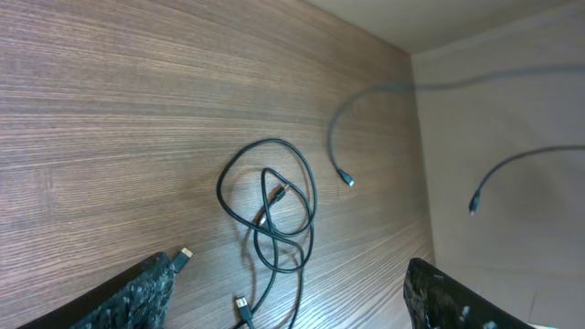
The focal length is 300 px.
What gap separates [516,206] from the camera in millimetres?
764

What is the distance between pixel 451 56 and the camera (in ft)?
2.76

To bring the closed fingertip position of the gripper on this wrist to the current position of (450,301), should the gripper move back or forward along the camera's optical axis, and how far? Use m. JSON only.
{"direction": "back", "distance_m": 0.023}

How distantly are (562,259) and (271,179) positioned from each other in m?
0.76

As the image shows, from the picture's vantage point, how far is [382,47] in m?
0.77

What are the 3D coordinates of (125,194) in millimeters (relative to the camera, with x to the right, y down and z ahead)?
(-175, 30, 307)

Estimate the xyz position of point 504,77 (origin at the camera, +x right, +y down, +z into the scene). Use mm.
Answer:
(550, -230, 764)

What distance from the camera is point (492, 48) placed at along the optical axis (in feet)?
2.54

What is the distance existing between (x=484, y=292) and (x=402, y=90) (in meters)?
0.62

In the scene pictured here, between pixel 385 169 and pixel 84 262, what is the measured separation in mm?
622

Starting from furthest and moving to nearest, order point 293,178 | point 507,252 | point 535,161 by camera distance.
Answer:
point 507,252 > point 535,161 > point 293,178

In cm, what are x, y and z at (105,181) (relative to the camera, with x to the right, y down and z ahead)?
(-18.8, 1.6, 29.6)

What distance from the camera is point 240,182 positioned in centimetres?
41.4

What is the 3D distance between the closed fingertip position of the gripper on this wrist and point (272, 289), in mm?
374

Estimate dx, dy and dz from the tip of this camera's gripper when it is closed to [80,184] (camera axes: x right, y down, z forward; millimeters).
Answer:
(-202, -16, 185)

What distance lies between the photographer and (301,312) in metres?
0.47

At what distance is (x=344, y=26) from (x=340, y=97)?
16.8 centimetres

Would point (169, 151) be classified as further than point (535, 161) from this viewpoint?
No

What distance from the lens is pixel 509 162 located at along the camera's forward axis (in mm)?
768

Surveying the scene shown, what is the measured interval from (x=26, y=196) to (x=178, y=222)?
0.456ft

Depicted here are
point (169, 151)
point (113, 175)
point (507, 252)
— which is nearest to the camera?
point (113, 175)

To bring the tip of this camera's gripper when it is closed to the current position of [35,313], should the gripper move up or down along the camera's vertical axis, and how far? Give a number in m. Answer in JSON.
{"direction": "down", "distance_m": 0.092}

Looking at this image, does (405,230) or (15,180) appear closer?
(15,180)

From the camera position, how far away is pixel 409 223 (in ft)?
2.60

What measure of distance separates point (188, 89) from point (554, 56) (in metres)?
0.84

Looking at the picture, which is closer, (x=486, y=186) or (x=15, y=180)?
(x=15, y=180)

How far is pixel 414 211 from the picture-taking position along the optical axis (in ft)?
2.72
